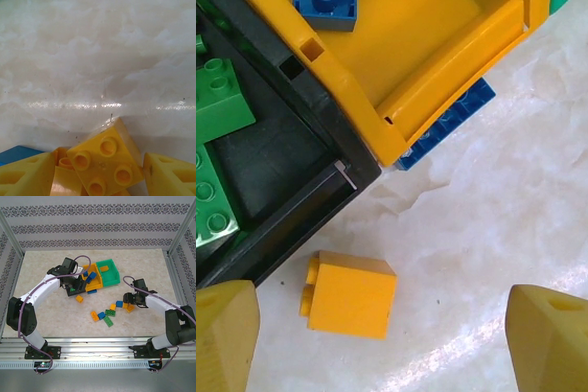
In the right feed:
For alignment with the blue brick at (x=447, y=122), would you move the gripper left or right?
Pretty sure it's right.
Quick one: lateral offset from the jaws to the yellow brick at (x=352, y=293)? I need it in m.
About 0.014 metres left, I think.
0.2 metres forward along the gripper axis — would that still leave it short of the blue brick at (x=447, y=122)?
no
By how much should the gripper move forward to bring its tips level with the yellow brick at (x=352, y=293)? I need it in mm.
Around 78 millimetres to go.
